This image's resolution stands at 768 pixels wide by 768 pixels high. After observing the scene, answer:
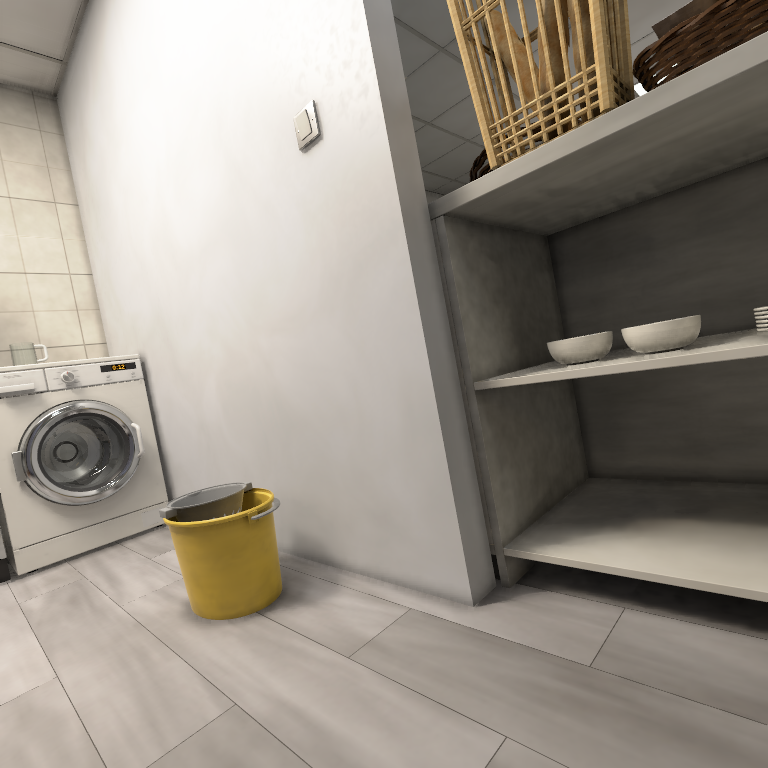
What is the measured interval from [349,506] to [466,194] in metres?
0.847

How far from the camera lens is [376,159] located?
99.2cm

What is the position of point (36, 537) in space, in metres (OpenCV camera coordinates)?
(-1.423, 0.628, 1.831)

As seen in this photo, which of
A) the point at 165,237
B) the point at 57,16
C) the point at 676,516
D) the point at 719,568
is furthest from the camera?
the point at 57,16

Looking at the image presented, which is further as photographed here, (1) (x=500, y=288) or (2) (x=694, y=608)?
(1) (x=500, y=288)

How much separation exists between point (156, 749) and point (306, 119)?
1.329 m

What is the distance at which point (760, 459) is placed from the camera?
3.679 ft

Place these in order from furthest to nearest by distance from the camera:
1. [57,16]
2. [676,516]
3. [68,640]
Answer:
1. [57,16]
2. [68,640]
3. [676,516]

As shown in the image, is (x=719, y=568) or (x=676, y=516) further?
(x=676, y=516)

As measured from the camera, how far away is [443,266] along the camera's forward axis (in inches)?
40.73

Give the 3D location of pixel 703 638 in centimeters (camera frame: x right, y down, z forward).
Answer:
(54.9, 43.7, 76.8)

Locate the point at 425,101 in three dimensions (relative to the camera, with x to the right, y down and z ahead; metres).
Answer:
(0.303, -2.059, 3.260)

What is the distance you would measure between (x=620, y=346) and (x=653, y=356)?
529mm

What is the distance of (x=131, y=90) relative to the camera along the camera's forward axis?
1.828 meters

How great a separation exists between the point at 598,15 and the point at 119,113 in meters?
2.009

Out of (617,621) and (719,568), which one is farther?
(617,621)

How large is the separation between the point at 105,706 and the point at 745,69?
1539mm

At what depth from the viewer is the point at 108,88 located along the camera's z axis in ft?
6.539

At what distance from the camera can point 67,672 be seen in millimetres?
1034

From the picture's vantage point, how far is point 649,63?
75.7cm

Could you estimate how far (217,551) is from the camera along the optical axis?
1120mm

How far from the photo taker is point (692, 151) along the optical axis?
0.910 m

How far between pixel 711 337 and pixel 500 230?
0.569 meters
